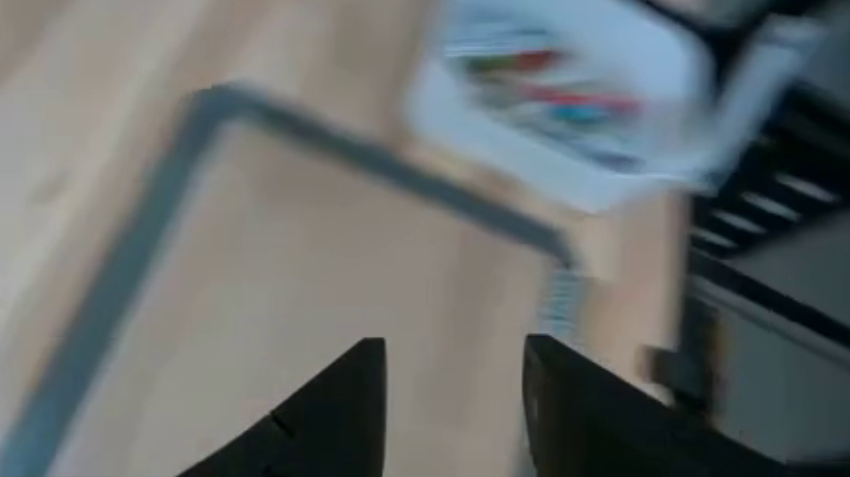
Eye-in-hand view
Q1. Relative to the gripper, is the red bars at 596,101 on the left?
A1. no

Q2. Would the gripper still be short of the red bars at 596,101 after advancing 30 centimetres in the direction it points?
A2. yes

